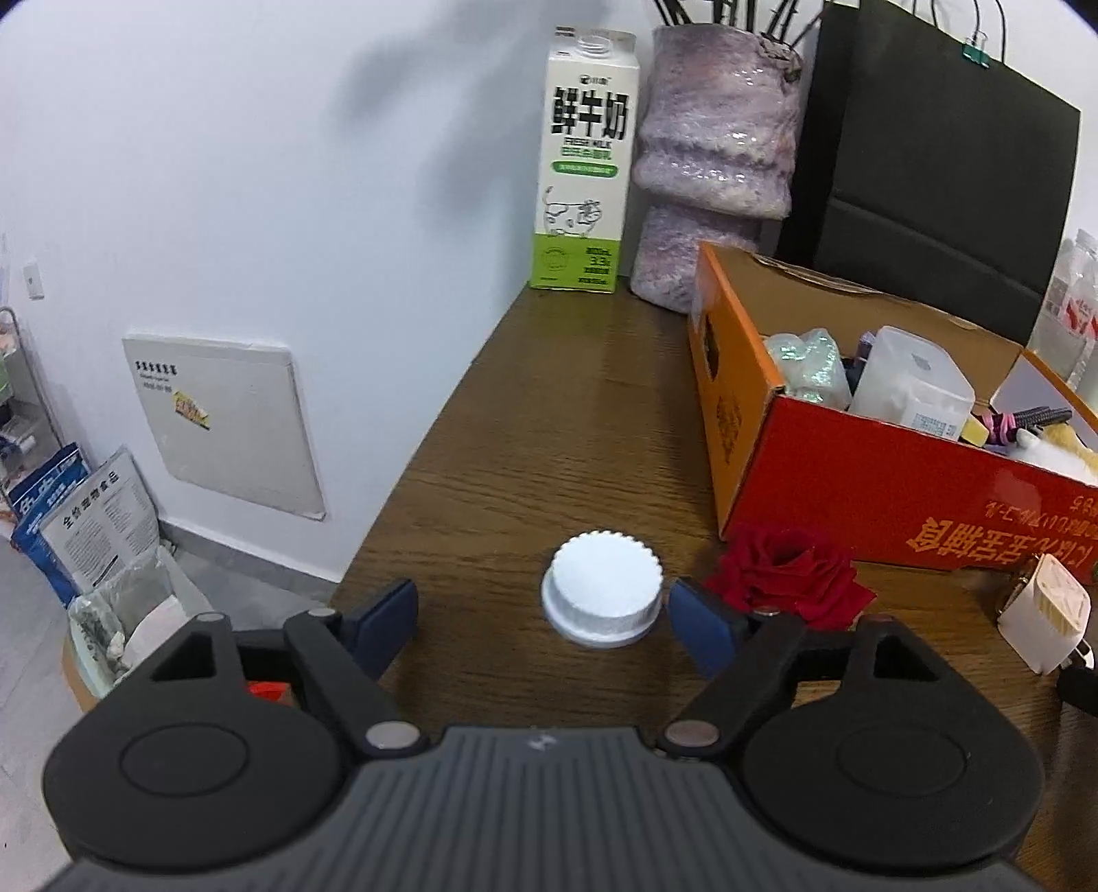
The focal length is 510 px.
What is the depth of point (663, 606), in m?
0.175
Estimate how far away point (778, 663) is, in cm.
7.7
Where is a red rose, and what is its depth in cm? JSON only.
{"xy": [789, 577], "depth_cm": 14.8}
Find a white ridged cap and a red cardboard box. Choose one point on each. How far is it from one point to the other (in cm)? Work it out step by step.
White ridged cap: pixel (602, 595), depth ~ 16.0 cm
Red cardboard box: pixel (858, 481), depth ~ 16.6 cm
Offset across the image ~ 10.5 cm
Depth offset = 16.6 - 16.0 = 0.6 cm
Distance = sqrt(offset across the image**2 + depth offset**2) = sqrt(10.5**2 + 0.6**2) = 10.5 cm
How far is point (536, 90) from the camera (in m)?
0.406
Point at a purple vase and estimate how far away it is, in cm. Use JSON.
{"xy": [714, 172], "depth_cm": 31.7}
